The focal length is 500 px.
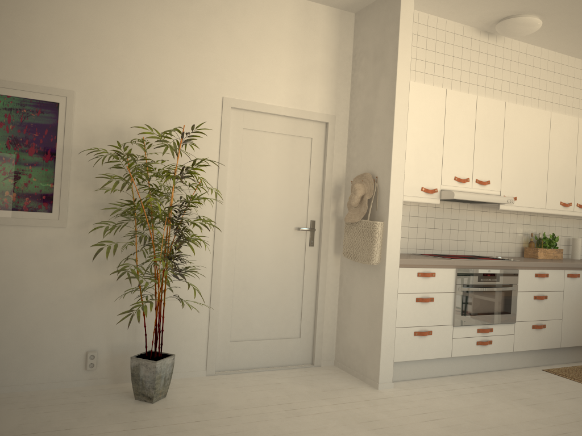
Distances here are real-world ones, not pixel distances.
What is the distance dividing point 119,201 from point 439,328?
2540 mm

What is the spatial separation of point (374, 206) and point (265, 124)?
1.04m

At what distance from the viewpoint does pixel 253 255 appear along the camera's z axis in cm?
384

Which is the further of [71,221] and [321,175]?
[321,175]

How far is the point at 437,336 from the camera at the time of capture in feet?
12.7

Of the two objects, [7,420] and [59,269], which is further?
[59,269]

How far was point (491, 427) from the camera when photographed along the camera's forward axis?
3006 mm

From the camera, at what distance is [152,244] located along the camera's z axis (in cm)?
300

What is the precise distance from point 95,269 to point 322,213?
1.75 meters

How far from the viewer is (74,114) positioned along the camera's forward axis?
128 inches

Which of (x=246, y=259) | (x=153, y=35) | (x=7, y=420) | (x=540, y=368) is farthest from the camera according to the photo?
(x=540, y=368)

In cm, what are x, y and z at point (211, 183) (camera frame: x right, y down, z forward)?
(-58, -22, 364)

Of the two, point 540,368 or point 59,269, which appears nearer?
point 59,269

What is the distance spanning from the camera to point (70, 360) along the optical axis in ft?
10.7

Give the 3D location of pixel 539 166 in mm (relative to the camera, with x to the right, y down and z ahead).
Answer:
(2297, -442, 4666)

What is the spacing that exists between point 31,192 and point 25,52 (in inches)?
34.1

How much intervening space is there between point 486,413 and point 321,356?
131 cm

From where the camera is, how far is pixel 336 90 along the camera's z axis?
4.09m

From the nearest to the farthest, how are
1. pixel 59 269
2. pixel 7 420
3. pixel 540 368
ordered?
pixel 7 420 → pixel 59 269 → pixel 540 368

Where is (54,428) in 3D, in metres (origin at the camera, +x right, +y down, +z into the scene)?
(-1.24, 1.12, 2.64)

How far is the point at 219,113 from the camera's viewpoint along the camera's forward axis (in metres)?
3.66

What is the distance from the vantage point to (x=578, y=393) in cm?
377

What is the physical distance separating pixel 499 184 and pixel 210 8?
9.27 feet
